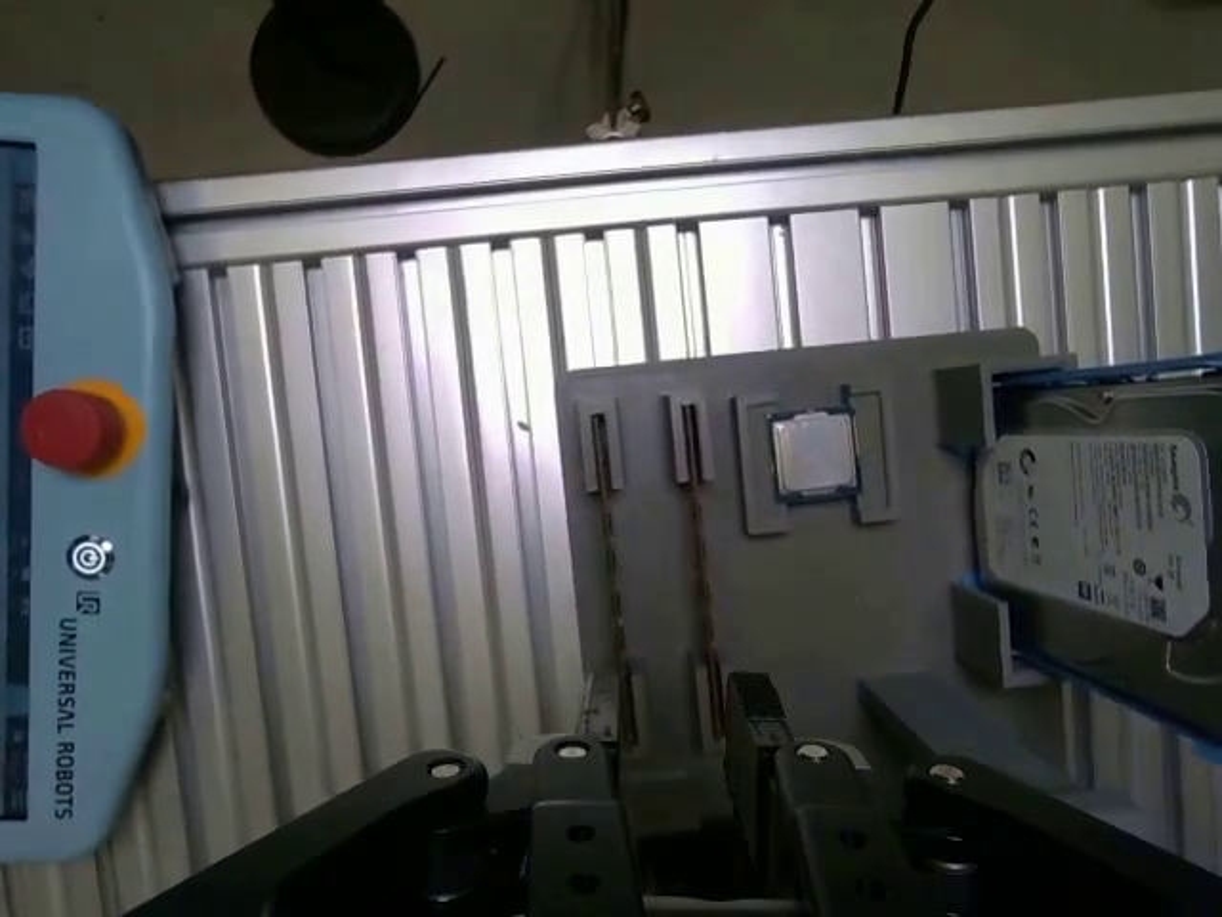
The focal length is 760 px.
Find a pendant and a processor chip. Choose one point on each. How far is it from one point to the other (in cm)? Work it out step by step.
Pendant: pixel (77, 480), depth ≈ 28.6 cm
Processor chip: pixel (816, 457), depth ≈ 30.8 cm
Gap in the image plane ≈ 28.8 cm
Depth gap = 30.8 - 28.6 = 2.2 cm
Total distance = sqrt(gap in the image plane^2 + depth gap^2) = sqrt(28.8^2 + 2.2^2) = 28.9 cm
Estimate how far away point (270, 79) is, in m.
1.063
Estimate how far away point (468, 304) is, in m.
0.320
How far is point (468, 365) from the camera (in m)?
0.322
